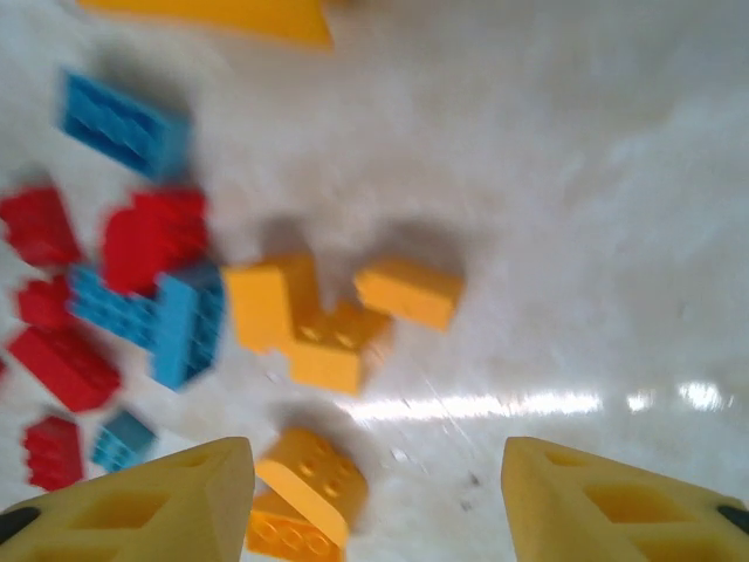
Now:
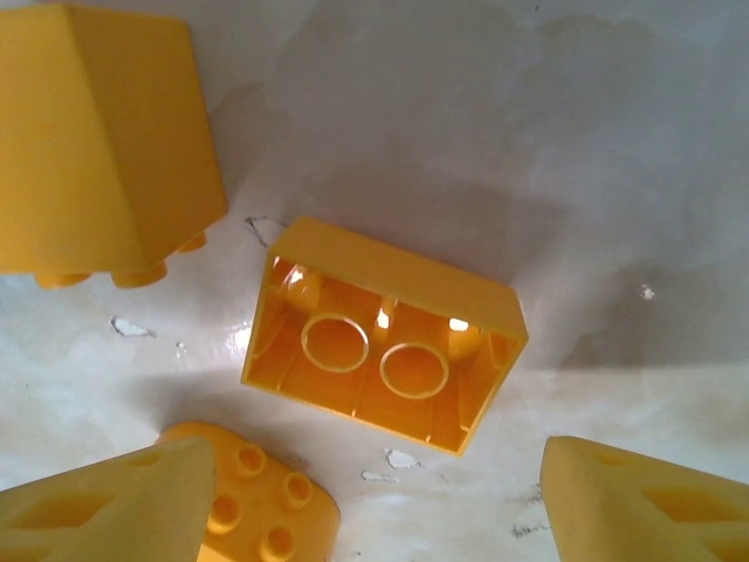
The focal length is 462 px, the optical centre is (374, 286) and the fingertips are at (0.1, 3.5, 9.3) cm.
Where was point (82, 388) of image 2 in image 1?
[245, 406]
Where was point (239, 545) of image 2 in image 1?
[315, 483]
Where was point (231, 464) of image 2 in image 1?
[312, 446]
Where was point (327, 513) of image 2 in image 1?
[359, 482]
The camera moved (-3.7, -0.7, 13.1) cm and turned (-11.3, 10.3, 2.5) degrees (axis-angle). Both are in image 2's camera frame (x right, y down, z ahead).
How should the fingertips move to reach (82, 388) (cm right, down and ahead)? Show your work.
Same point in image 1: (245, 406)
Lens distortion: small
Without the rotation = (245, 406) rotated by (11.3, -10.3, -2.5) degrees = (159, 324)
Shift in x = 159 - 82 = 77 px
Pixels from centre = 159 - 374 = -215 px
Depth = (focal length * move right - pixels from centre * move ahead) / shift = (462 * (-3.7) - (-215) * 13.1) / 77 = (-1709.4 - (-2816.5)) / 77 = 1107.1 / 77 = 14.4 cm
Right of the camera = (x - centre x) * depth / focal length = (82 - 374) * 14.4 / 462 = -9.1 cm
Down from the camera = (y - centre y) * depth / focal length = (388 - 286) * 14.4 / 462 = 3.2 cm
From the fingertips = (right, down, depth) - fingertips = (-9.1, 3.2, 14.4) - (0.1, 3.5, 9.3) = (-9.2, -0.3, 5.1) cm
Between the fingers? no
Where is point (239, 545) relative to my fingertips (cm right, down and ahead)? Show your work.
Same point in image 1: (315, 483)
Lens distortion: small
Without the rotation = (315, 483) rotated by (11.3, -10.3, -2.5) degrees = (241, 392)
Shift in y = 392 - 545 = -153 px
Pixels from centre = 392 - 286 = 106 px
Depth = (focal length * move down - pixels from centre * move ahead) / shift = (462 * (-0.7) - 106 * 13.1) / (-153) = (-323.4 - 1388.6) / (-153) = -1712 / (-153) = 11.2 cm
Right of the camera = (x - centre x) * depth / focal length = (239 - 374) * 11.2 / 462 = -3.3 cm
Down from the camera = (y - centre y) * depth / focal length = (545 - 286) * 11.2 / 462 = 6.3 cm
From the fingertips = (right, down, depth) - fingertips = (-3.3, 6.3, 11.2) - (0.1, 3.5, 9.3) = (-3.4, 2.8, 1.9) cm
Between the fingers? no
